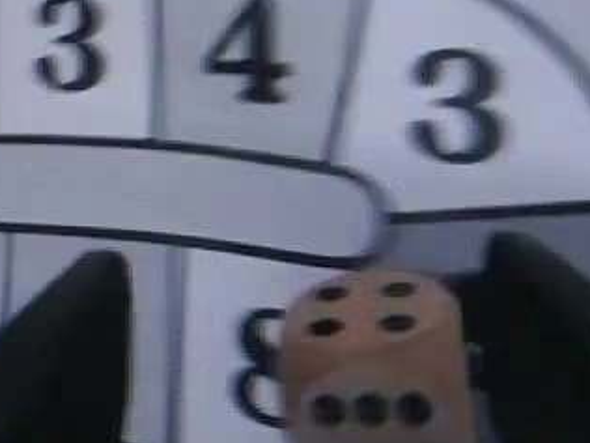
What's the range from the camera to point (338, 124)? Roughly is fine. 7 in, roughly.
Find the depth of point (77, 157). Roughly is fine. Roughly 8 in from the viewpoint.
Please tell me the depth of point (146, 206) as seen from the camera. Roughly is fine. Approximately 8 in.
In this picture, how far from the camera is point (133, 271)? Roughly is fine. Maybe 8 in.
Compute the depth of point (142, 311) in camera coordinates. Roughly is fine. About 8 in.
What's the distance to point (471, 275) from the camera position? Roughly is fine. Somewhere near 7 in.
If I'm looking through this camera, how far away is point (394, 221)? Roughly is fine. 7 in from the camera.
